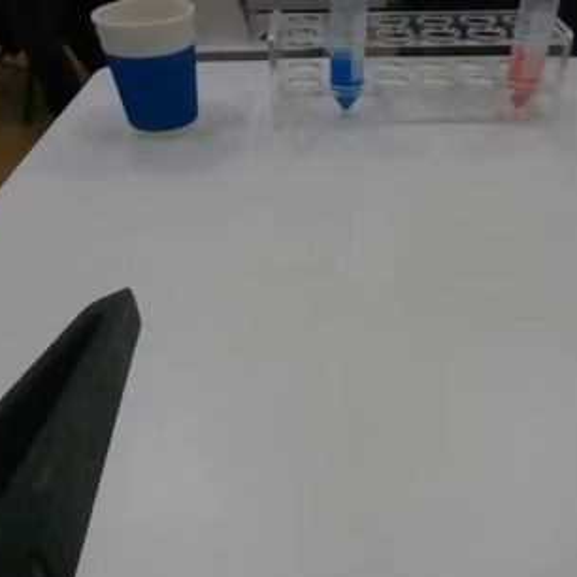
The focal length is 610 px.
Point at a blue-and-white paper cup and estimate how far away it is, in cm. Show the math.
Location: (164, 97)
Edge pixels: (110, 67), (195, 64)
Size in pixels = sqrt((195 - 110)^2 + (67 - 64)^2) = 85 px
Physical size: about 6.4 cm
Depth = focal length * physical size / size in pixels = 610 * 6.4 / 85 = 45.9 cm
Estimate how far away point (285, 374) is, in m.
0.306
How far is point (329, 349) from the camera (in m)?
0.319
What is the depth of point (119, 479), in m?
0.262
